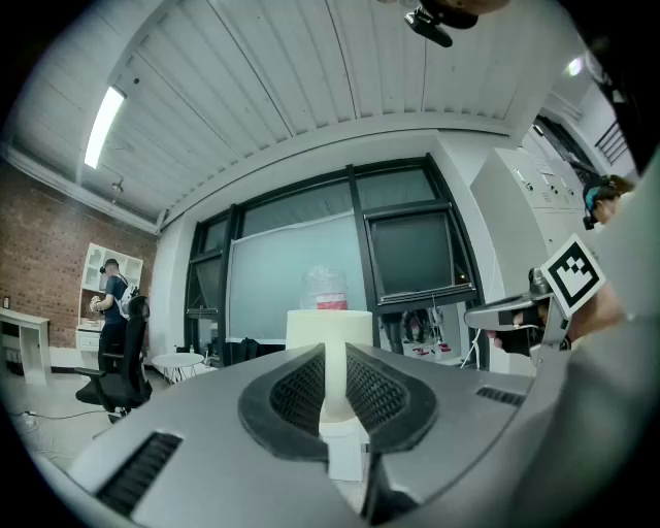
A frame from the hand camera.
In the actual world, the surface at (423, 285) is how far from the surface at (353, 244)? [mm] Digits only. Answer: 739
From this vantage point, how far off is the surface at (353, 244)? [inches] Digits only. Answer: 57
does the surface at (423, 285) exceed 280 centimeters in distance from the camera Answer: nope
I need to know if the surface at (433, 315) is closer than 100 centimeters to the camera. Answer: nope
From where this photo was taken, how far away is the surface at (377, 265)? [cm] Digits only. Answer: 137
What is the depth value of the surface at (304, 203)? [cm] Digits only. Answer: 180
